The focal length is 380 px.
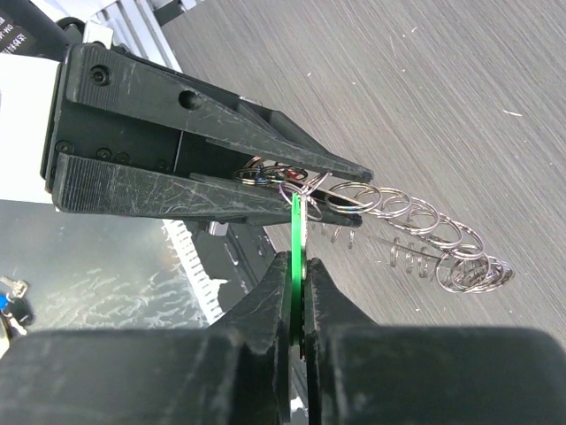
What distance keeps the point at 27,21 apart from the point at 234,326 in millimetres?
206

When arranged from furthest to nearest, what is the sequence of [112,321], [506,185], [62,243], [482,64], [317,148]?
[62,243], [112,321], [482,64], [506,185], [317,148]

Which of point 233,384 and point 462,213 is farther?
point 462,213

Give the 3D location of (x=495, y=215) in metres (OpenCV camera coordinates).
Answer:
(0.277, 0.004, 0.478)

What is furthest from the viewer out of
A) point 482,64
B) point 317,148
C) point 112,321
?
point 112,321

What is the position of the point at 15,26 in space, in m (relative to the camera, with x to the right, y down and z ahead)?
(-0.130, -0.091, 0.195)

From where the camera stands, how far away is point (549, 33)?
0.505 m

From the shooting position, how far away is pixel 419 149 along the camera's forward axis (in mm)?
517

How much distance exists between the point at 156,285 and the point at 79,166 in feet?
1.464

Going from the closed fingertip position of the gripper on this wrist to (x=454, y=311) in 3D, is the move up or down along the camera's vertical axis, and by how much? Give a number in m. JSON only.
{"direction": "down", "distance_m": 0.105}

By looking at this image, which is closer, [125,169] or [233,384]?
[233,384]

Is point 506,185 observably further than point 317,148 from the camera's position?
Yes

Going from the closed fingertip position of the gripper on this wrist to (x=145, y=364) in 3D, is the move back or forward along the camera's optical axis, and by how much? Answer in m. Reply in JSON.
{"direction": "back", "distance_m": 0.116}

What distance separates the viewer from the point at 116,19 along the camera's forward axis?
680mm

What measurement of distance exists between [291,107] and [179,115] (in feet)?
1.432

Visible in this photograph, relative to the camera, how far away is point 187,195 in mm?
162

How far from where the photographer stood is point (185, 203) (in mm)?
163

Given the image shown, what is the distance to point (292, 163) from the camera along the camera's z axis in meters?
0.160

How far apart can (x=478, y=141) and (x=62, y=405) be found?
56.0 cm

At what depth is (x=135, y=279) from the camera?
0.575 metres

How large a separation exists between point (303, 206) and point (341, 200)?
0.141 ft

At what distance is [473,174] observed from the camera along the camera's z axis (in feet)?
1.622

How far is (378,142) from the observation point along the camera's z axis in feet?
1.748

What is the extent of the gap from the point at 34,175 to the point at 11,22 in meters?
0.089

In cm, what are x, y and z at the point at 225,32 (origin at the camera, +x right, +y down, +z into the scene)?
(-9.2, -29.1, 62.6)

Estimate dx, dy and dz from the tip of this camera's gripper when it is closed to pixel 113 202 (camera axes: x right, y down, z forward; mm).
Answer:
(-74, -24, 8)

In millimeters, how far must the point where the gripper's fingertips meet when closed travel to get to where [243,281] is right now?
400
